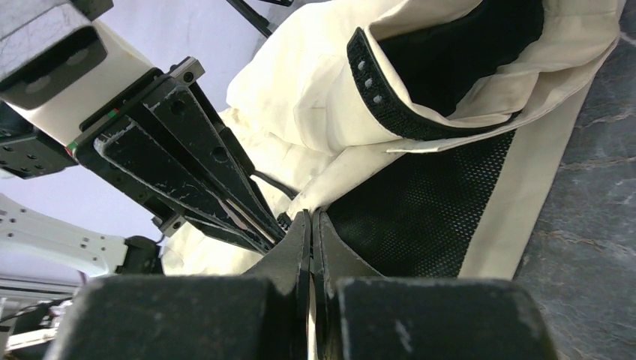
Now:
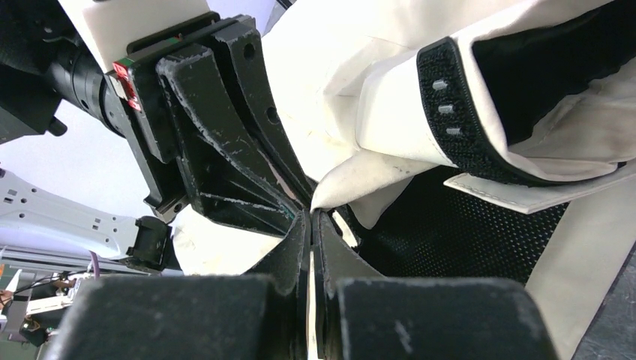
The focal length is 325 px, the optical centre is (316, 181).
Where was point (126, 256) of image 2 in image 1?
[114, 274]
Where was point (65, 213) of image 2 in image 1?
[55, 232]
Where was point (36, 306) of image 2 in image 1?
[17, 341]
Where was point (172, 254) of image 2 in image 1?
[161, 272]
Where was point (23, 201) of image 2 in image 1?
[12, 221]
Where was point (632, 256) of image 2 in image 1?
[540, 221]
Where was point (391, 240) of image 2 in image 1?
[359, 234]
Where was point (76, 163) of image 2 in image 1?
[65, 189]
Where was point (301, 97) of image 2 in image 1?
[280, 113]
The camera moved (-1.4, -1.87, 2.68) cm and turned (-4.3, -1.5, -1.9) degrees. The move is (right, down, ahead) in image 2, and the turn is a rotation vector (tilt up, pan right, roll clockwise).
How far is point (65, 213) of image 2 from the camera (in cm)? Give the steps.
Same point in image 1: (55, 232)
Lens distortion: small
With the camera's turn undone = (55, 232) rotated by (4.3, 1.5, 1.9) degrees = (70, 198)
Parallax in y = 198 - 213 = -15 px
Pixels from centre = 198 - 181 = 17 px
Depth = (focal length * move down - pixels from centre * move ahead) / parallax = (325 * (-1.87) - 17 * 2.68) / (-15) = (-607.75 - 45.56) / (-15) = -653.31 / (-15) = 43.6 cm
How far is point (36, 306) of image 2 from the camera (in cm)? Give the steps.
Same point in image 1: (17, 341)
Lens distortion: small
With the camera's turn undone = (17, 341) rotated by (4.3, 1.5, 1.9) degrees = (37, 299)
Parallax in y = 299 - 306 = -7 px, too small to triangulate
Depth: about 81.3 cm
